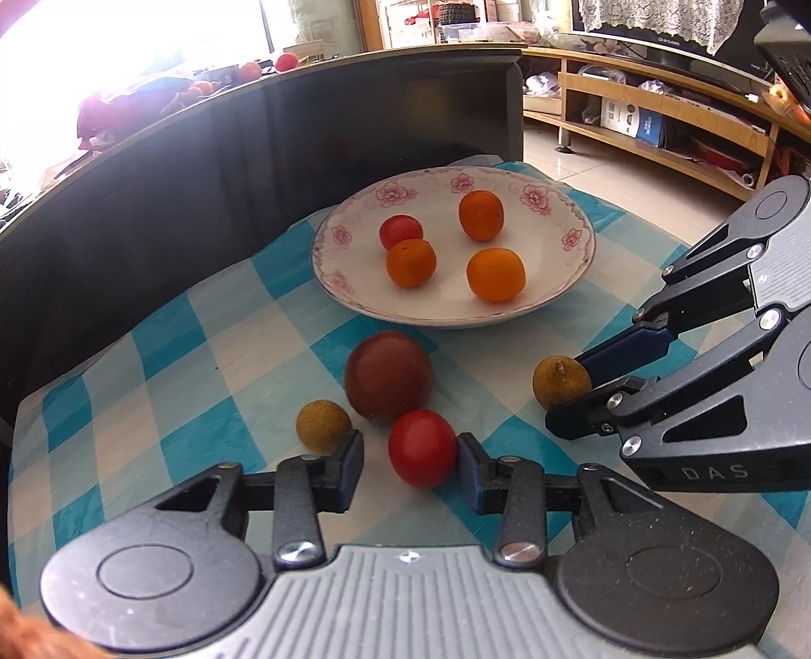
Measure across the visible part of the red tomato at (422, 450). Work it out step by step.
Actual span ≈ 2.9 cm
Endpoints: (422, 409), (422, 487)
Apparent span = 487 - 409 = 78 px
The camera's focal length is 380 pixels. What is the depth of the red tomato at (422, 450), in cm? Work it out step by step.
Depth = focal length * actual span / apparent span = 380 * 2.9 / 78 = 14.1 cm
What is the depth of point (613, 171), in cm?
96.4
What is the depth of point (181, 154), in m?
0.19
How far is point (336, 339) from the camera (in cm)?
21.8
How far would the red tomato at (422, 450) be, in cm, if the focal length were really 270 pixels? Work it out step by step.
Depth = focal length * actual span / apparent span = 270 * 2.9 / 78 = 10.0 cm
